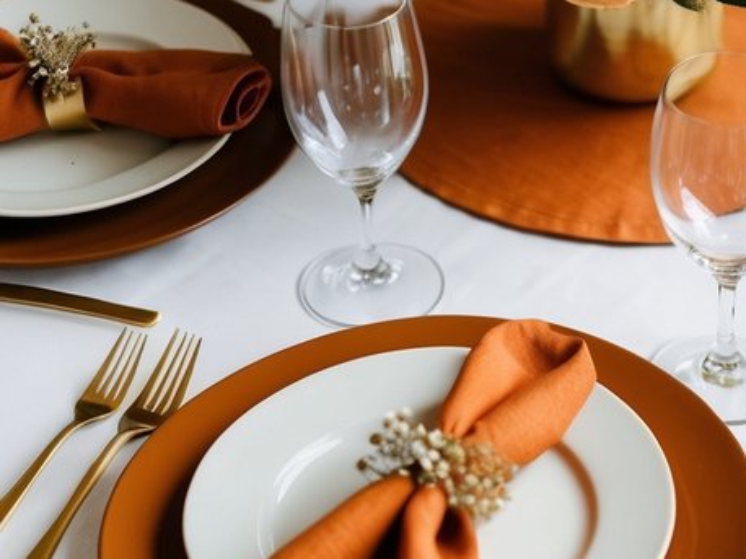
Find the depth of the orange round placemat.
a. 1.2 m b. 1.9 m c. 0.7 m
b
